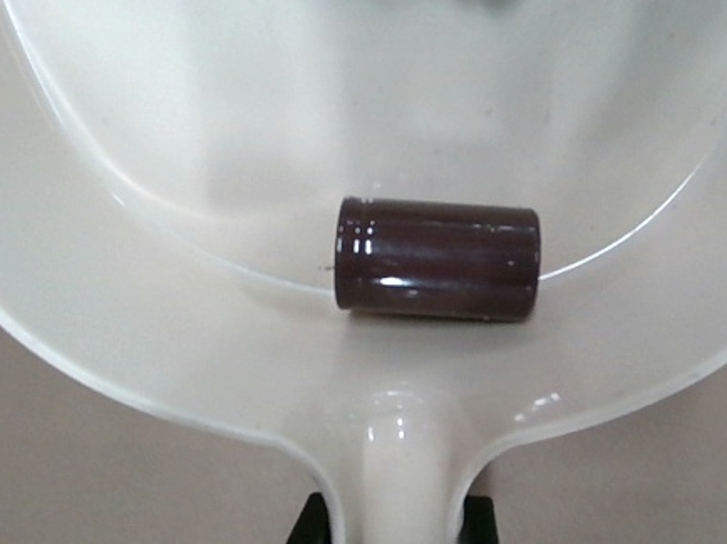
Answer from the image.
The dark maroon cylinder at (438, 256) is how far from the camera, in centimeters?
Roughly 15.8 cm.

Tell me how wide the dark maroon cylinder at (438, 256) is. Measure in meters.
Roughly 0.028 m.

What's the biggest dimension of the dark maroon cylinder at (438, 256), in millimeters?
Roughly 50 mm.

